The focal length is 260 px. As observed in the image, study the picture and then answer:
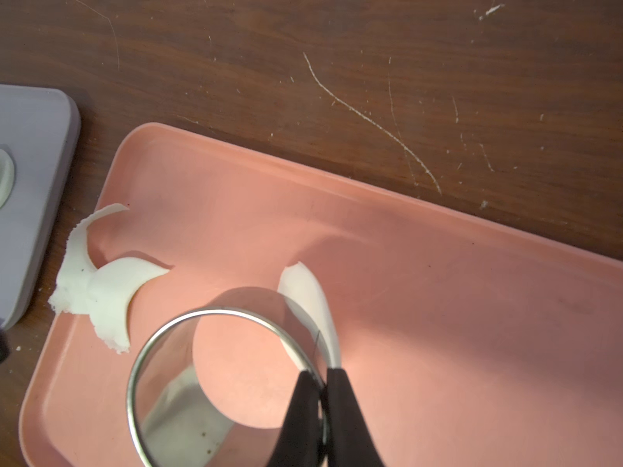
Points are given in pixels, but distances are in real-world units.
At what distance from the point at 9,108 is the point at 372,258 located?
1.383 ft

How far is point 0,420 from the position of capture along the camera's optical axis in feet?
0.739

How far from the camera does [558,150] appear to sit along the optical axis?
6.14 inches

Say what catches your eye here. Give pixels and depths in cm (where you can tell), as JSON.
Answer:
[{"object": "steel ring cutter", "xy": [215, 384]}, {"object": "purple tray", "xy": [4, 243], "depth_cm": 25.8}, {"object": "pink tray", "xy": [449, 323], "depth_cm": 15.2}]

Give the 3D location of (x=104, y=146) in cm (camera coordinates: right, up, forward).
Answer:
(-19.7, 7.7, 24.8)

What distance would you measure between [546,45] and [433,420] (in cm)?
22.5

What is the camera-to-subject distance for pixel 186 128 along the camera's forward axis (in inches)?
8.97

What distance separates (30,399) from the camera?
213mm

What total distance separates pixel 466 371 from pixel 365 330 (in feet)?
0.188

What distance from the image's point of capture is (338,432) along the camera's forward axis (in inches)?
2.35

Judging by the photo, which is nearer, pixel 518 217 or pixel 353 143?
pixel 518 217

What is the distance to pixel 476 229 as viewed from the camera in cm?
15.7

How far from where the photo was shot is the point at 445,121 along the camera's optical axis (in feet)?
0.573

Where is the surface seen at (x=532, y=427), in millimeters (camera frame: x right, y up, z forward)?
(114, -94, 135)

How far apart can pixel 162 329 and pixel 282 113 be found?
0.545 feet

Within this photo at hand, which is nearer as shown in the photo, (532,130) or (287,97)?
(532,130)

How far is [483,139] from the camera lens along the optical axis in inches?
6.58
